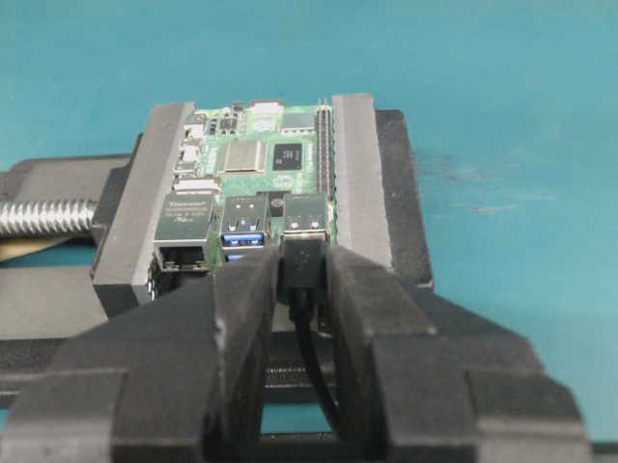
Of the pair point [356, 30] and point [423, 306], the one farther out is point [356, 30].
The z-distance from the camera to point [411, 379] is 7.5 cm.
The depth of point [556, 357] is 22.4 cm.
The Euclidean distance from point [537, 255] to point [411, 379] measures 20.5 cm.
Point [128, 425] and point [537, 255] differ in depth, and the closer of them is point [128, 425].
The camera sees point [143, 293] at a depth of 19.0 cm.
